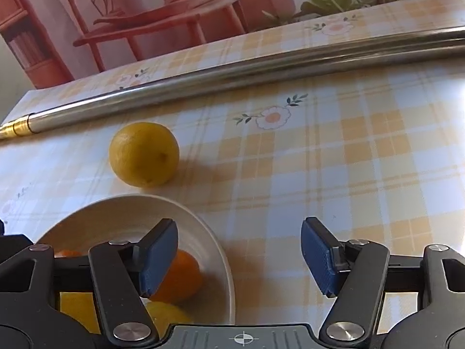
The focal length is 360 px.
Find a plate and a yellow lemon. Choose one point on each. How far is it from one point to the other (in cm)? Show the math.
Plate: at (125, 218), depth ≈ 26.4 cm
Yellow lemon: at (144, 152), depth ≈ 27.4 cm
Difference in the image plane ≈ 5.2 cm
Depth difference = 27.4 - 26.4 = 1.0 cm
Distance = sqrt(difference in the image plane^2 + depth difference^2) = sqrt(5.2^2 + 1.0^2) = 5.3 cm
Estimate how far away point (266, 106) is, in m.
0.337
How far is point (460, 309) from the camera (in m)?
0.058
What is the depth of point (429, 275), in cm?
7.3
